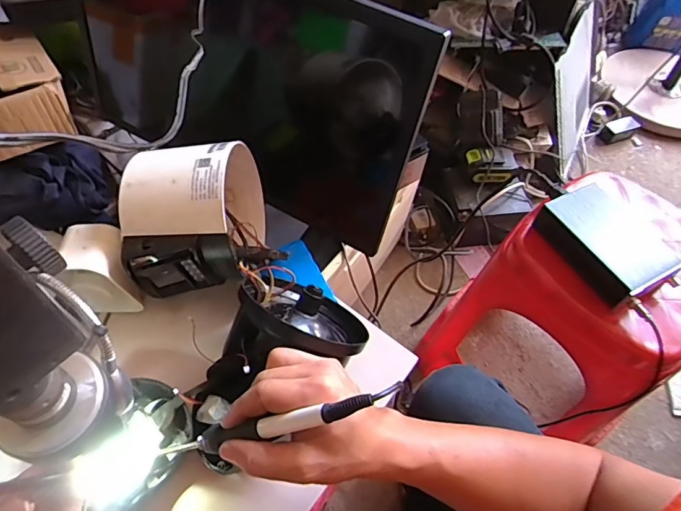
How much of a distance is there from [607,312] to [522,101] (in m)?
0.71

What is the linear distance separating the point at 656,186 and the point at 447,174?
0.62 m

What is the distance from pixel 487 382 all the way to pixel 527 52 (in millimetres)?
867

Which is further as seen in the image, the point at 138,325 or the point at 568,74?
the point at 568,74

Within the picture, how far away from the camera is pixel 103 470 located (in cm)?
40.4

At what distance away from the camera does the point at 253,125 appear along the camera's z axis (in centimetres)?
122.8

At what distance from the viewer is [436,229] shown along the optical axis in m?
1.13

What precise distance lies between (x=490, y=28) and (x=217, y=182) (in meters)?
0.90

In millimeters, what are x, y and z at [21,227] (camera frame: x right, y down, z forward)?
(-214, -19, 310)

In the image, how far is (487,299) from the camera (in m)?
0.72

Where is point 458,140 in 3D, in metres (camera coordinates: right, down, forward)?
(0.274, -0.268, 1.080)

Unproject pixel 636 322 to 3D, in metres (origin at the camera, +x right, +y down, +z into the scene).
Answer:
(0.352, 0.079, 0.556)

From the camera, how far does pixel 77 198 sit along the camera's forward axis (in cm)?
88.2

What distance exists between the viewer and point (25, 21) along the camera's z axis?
872mm

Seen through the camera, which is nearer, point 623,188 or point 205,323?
point 205,323

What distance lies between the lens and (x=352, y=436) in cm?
32.8

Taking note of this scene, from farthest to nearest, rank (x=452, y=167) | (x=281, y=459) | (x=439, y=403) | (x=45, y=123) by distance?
1. (x=452, y=167)
2. (x=45, y=123)
3. (x=439, y=403)
4. (x=281, y=459)

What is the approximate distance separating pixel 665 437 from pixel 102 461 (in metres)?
1.00

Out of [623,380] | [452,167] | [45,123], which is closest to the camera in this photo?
[623,380]

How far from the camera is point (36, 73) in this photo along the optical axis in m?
0.79

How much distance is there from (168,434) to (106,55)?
0.81 metres

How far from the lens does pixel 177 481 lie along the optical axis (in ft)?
1.38

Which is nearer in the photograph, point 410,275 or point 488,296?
point 488,296
